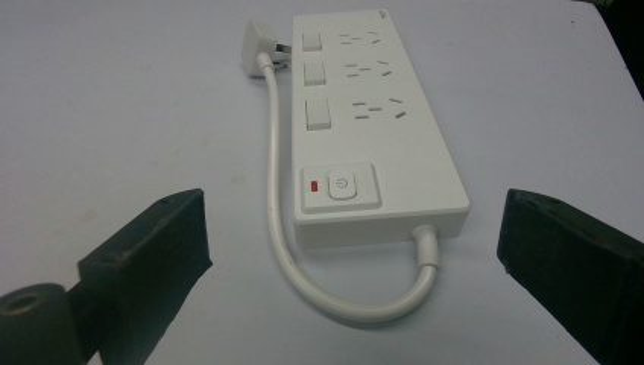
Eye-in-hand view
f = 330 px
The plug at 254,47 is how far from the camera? around 25.7 centimeters
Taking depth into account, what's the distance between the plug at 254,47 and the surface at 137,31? around 18.2 centimeters
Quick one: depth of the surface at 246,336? around 14.4 centimeters
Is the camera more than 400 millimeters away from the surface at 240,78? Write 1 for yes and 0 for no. 0
